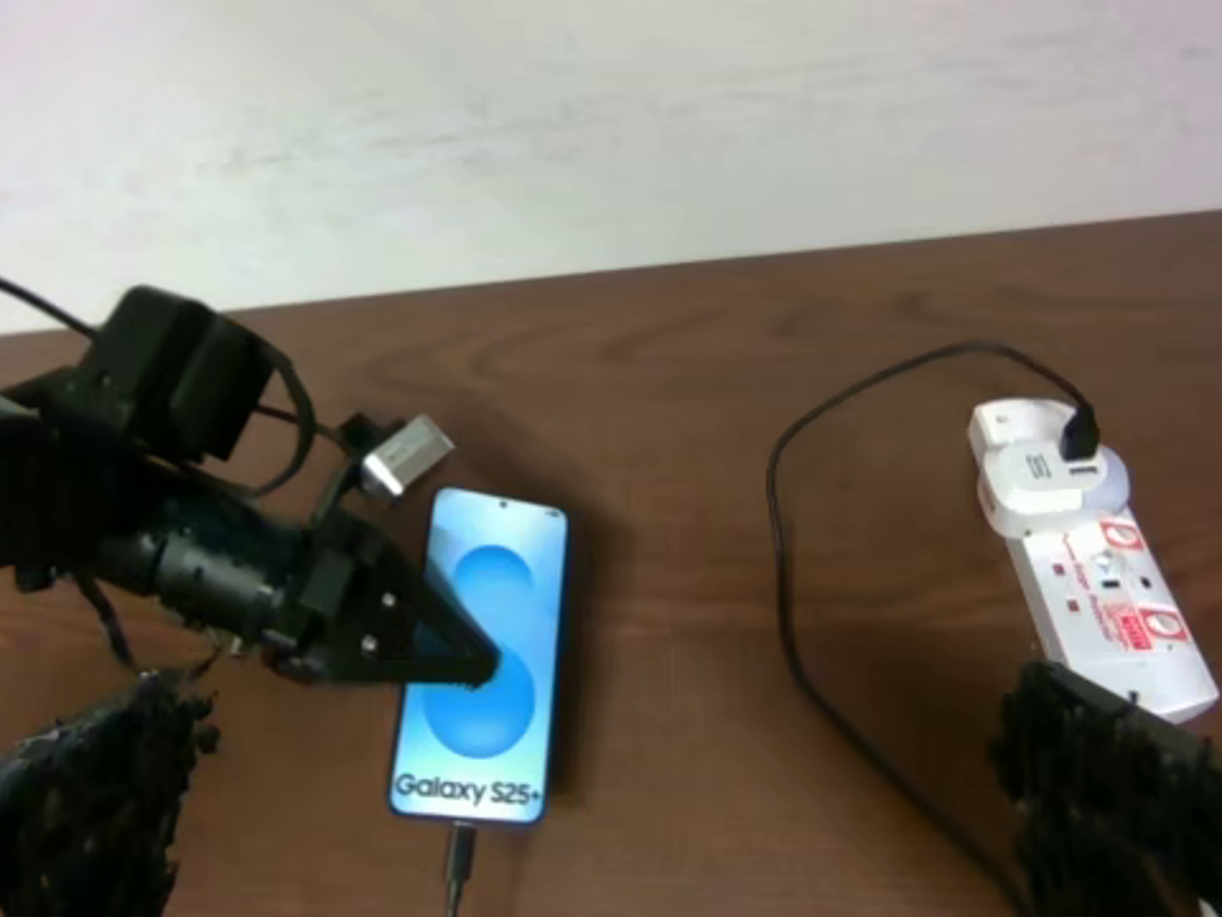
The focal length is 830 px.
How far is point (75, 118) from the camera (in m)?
0.630
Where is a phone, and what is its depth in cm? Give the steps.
Position in the image: (474, 729)
Opposite edges: (464, 818), (500, 496)
Size in the image = sqrt((500 - 464)^2 + (818 - 496)^2) = 324 px
True size: about 14.9 cm
Depth = focal length * true size / size in the image = 830 * 14.9 / 324 = 38.2 cm
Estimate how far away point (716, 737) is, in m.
0.440
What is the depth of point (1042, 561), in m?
0.442
